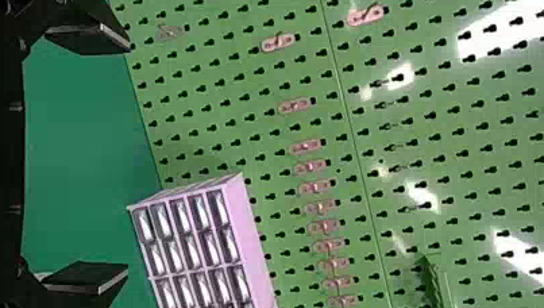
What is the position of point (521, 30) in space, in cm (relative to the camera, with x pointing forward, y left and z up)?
(61.2, -51.8, 25.7)

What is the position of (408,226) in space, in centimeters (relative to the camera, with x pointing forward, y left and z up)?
(68.6, -32.1, -17.0)

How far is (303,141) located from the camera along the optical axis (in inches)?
27.40

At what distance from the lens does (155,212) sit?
59.1 cm

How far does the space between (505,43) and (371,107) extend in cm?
29.7

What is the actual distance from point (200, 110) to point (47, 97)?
0.31 metres

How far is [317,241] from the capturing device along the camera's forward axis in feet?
2.35

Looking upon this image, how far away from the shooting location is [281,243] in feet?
2.39

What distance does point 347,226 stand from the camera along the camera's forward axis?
0.70 metres

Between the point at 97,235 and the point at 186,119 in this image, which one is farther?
the point at 186,119

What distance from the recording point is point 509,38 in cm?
61.6

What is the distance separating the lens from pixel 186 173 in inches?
29.70

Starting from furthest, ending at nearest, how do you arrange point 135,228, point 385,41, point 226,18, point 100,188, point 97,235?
point 226,18 > point 385,41 > point 135,228 > point 100,188 > point 97,235

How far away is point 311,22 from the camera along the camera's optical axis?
0.67 m

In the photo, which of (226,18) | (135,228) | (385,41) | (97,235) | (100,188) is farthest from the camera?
(226,18)

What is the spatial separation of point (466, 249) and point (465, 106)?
0.33 meters

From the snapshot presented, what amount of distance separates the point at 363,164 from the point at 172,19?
1.894 ft

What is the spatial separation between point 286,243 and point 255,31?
518 millimetres

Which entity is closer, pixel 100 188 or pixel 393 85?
pixel 100 188

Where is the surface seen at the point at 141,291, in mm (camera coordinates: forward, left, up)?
(590, 271, -283)

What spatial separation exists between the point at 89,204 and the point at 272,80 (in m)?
0.46

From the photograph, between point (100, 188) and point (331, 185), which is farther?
point (331, 185)

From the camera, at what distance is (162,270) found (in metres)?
0.61
